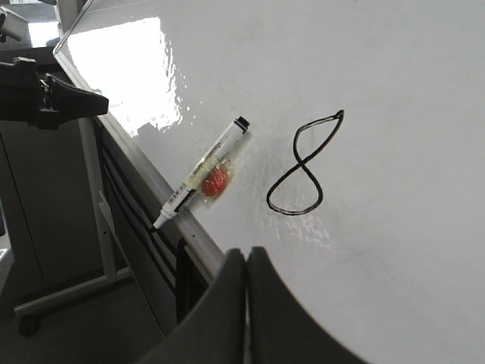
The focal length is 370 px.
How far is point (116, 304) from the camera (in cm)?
128.7
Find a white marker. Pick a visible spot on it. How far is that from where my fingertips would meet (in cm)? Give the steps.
Where the fingertips would meet: pixel (247, 274), depth ≈ 11.7 cm
White marker: pixel (236, 129), depth ≈ 33.9 cm
Ahead = object depth − fingertip depth = 33.9 − 11.7 = 22.2 cm
Right of the fingertips ≈ -0.9 cm
Down from the fingertips ≈ -7.3 cm
Total distance = √(ahead² + right² + down²) = √(22.2² + (-0.9)² + (-7.3)²) = 23.4 cm
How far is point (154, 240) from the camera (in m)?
0.600
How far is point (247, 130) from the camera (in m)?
0.361
